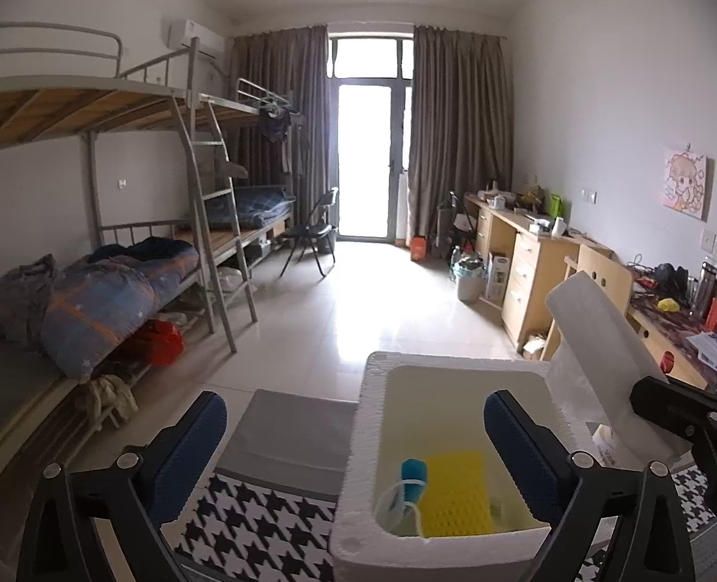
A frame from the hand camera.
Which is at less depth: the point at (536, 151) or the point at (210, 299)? The point at (210, 299)
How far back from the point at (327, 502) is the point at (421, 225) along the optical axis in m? 3.12 metres
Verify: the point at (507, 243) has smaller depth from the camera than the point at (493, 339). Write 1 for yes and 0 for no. 0
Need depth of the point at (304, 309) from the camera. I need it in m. 2.21 metres
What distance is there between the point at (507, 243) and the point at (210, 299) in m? 2.19 metres
